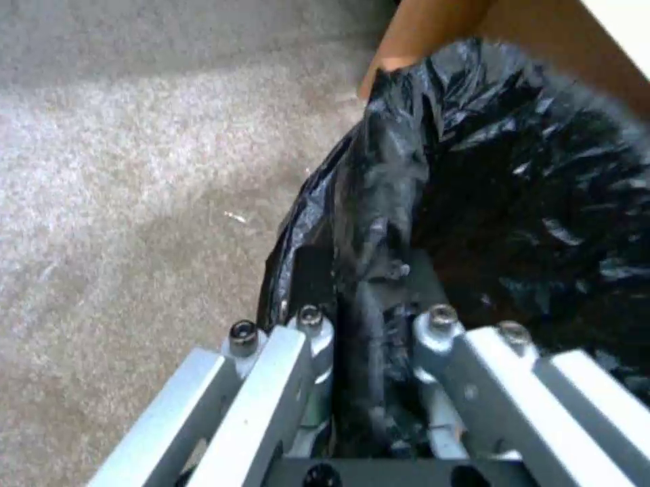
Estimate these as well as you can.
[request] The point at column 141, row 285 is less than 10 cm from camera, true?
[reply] No
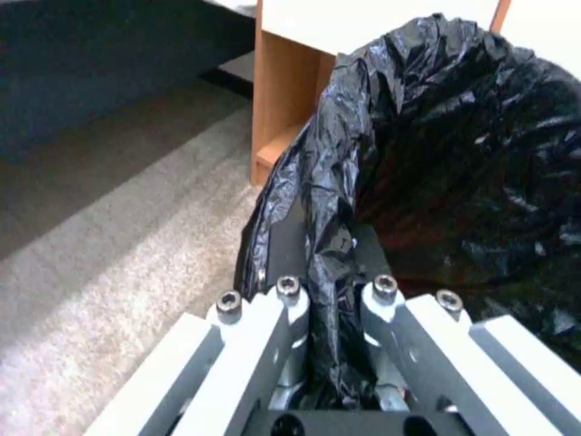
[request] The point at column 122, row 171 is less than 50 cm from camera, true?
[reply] No
